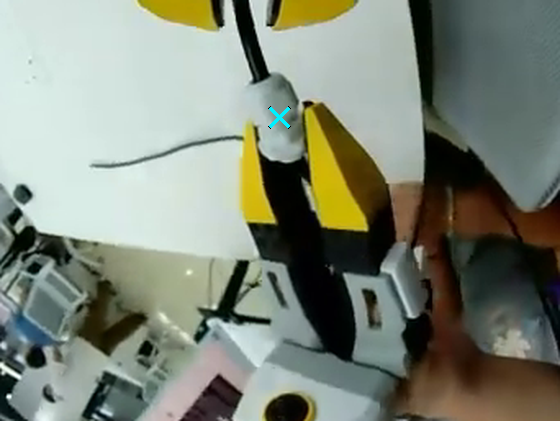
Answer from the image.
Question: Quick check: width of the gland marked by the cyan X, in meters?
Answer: about 0.017 m

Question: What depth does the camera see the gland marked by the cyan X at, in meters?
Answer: about 0.124 m

